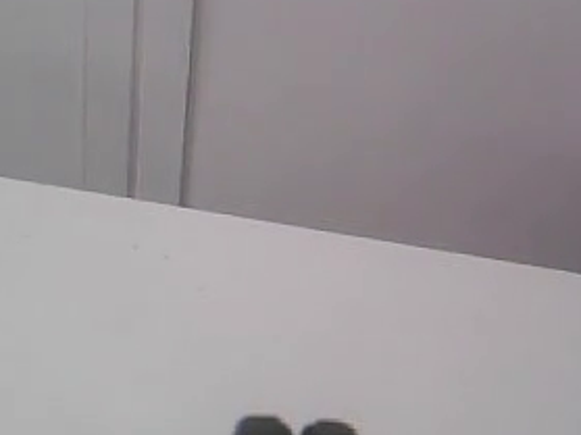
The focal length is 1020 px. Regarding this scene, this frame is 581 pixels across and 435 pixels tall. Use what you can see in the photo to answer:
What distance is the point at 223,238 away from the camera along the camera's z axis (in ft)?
2.355

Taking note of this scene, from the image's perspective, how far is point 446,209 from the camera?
3.837ft

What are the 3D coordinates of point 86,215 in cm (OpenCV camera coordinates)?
(-14.4, -0.1, 72.5)

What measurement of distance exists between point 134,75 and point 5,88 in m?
0.148

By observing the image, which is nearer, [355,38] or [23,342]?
[23,342]

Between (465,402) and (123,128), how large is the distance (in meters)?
0.663

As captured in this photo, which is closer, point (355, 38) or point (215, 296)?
point (215, 296)

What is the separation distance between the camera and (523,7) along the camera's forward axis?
103.6cm

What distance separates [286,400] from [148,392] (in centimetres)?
7.7

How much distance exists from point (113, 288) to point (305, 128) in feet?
1.701

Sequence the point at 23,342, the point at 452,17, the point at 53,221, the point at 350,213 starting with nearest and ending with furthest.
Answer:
the point at 23,342, the point at 53,221, the point at 452,17, the point at 350,213

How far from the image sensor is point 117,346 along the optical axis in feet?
1.973

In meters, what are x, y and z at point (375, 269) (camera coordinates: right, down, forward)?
(0.058, 0.036, 0.699)

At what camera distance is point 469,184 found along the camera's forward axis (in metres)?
1.148

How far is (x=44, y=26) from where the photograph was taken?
1091 mm

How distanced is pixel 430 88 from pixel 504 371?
529 millimetres

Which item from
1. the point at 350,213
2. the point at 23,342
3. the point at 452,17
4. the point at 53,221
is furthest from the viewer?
the point at 350,213

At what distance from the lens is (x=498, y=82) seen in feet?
3.540

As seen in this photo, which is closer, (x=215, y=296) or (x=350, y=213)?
(x=215, y=296)

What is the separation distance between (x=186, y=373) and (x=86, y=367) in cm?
5.6

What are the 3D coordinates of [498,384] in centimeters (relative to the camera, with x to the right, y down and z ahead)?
(12.3, 9.8, 60.5)

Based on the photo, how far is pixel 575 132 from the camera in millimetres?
1101

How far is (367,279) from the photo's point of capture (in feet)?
2.258
